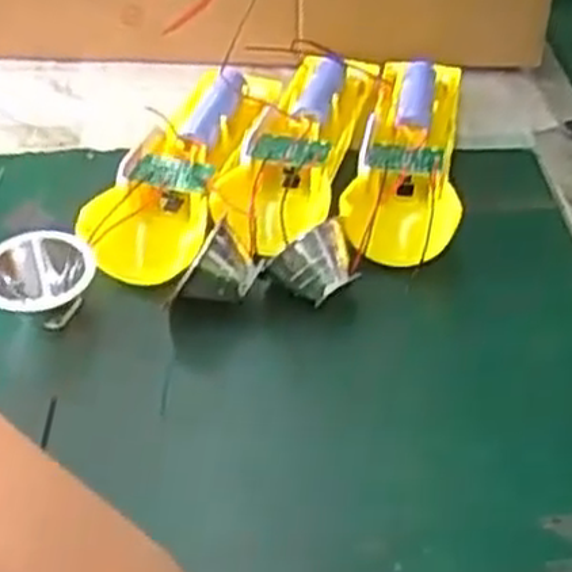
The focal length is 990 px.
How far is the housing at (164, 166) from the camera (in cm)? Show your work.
Endpoints: (250, 89), (99, 269)
True size ≈ 11.2 cm
Apparent size = √((250 - 99)² + (269 - 89)²) = 235 px
Depth = focal length × true size / apparent size = 990 × 11.2 / 235 = 47.2 cm
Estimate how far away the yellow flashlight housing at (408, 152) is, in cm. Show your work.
Endpoints: (400, 61), (400, 267)
True size ≈ 10.1 cm
Apparent size = 267 - 61 = 206 px
Depth = focal length × true size / apparent size = 990 × 10.1 / 206 = 48.5 cm
